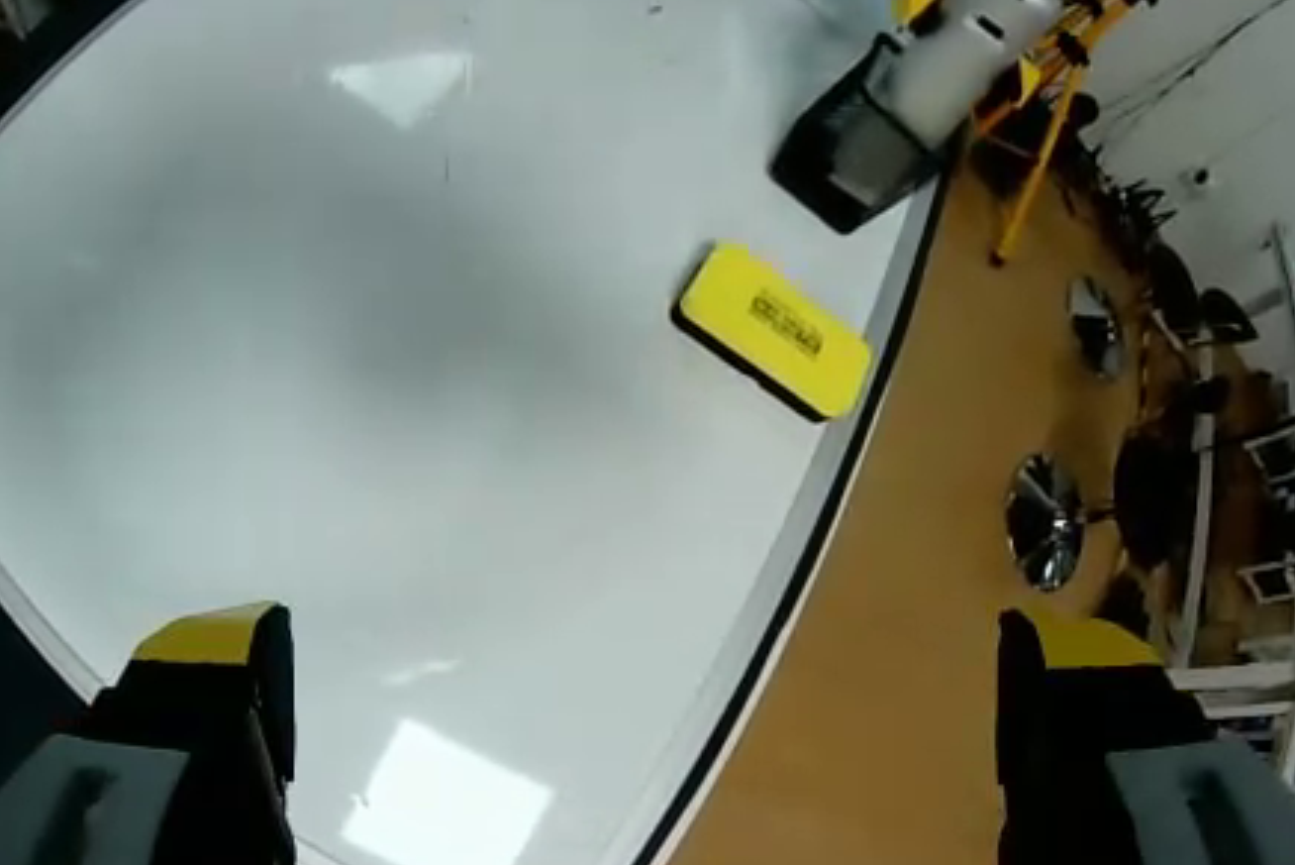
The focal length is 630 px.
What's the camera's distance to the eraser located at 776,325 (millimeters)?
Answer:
Close to 328 millimeters.
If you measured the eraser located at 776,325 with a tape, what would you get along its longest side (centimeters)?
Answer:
11.3 centimeters, roughly.
